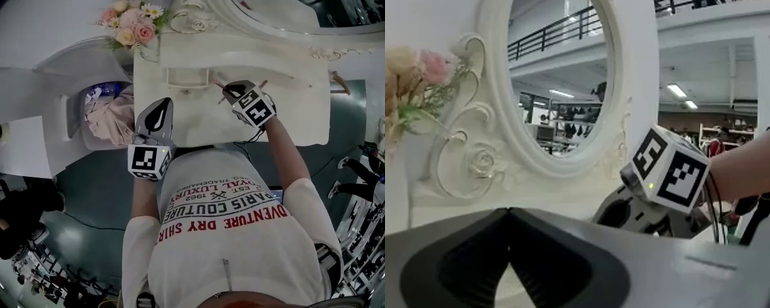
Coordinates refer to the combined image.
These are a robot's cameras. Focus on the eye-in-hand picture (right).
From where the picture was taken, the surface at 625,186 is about 30.1 centimetres away.
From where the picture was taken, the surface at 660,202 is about 21.3 centimetres away.
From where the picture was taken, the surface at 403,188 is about 20.0 centimetres away.
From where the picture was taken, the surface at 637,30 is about 78.8 centimetres away.
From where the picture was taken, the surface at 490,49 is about 27.9 centimetres away.
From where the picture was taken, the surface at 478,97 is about 29.6 centimetres away.
